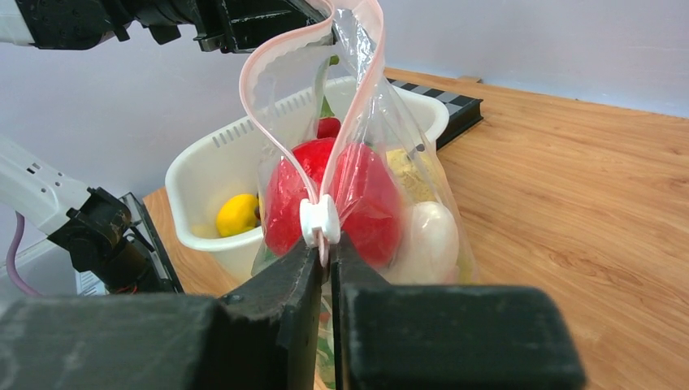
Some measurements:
Laterally, the red tomato at (x=365, y=192) lies away from the gripper tips by 17 millimetres right.
The depth of the red tomato at (x=365, y=192) is 160 millimetres.
